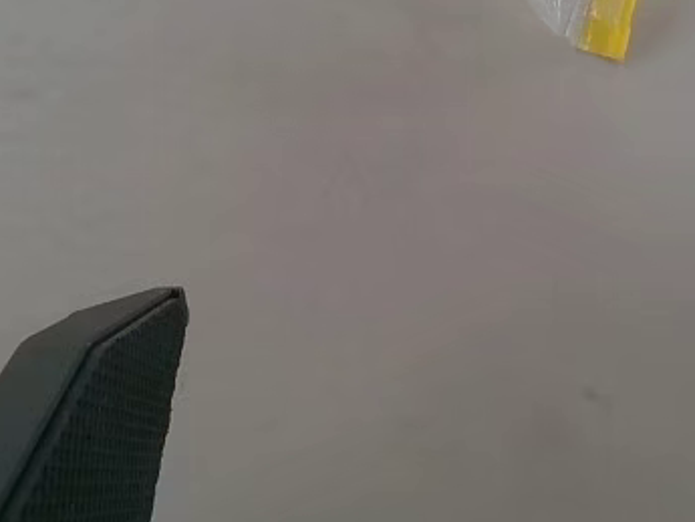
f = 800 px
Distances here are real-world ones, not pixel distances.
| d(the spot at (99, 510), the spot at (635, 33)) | 17.5 cm |
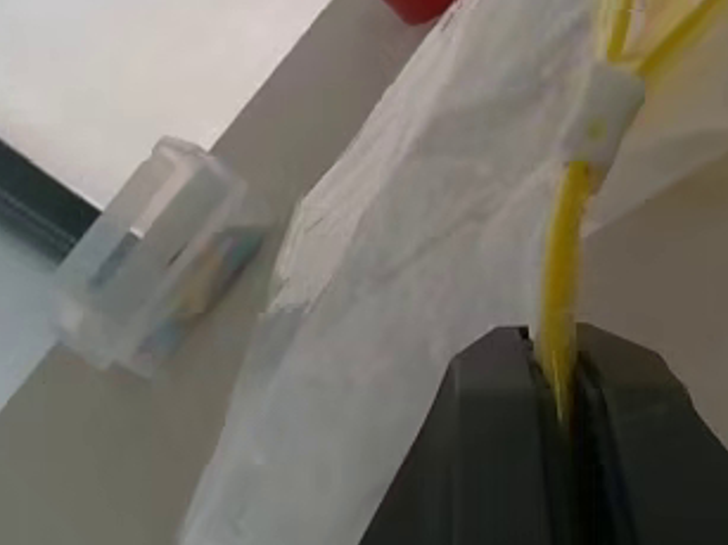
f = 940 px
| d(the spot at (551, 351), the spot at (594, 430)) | 1.2 cm |
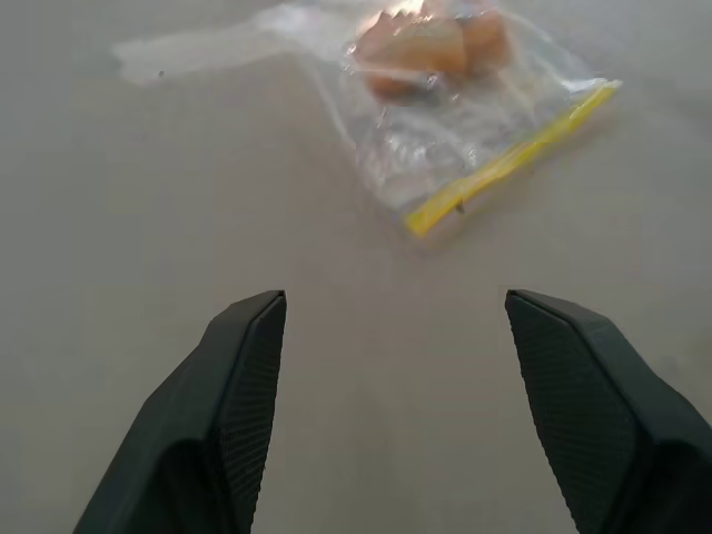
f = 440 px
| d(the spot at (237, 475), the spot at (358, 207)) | 16.0 cm |
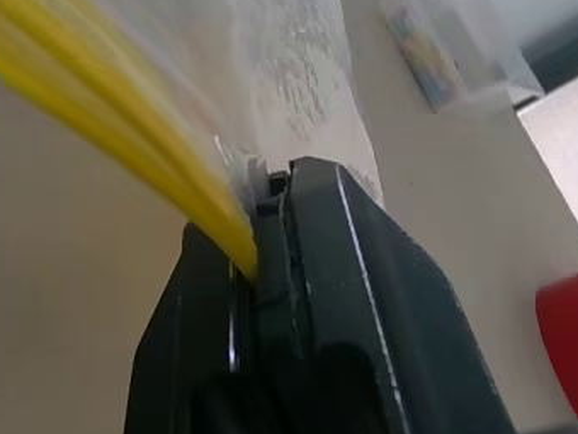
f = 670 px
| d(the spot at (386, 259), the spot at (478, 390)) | 1.4 cm |
